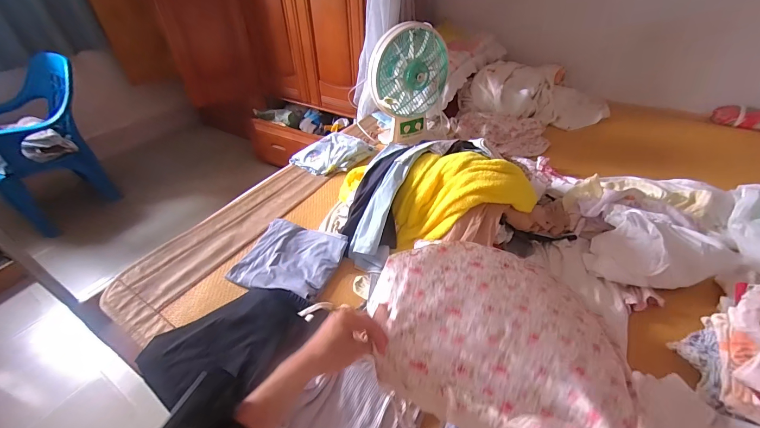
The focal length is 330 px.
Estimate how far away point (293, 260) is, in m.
0.766
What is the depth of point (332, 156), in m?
1.143
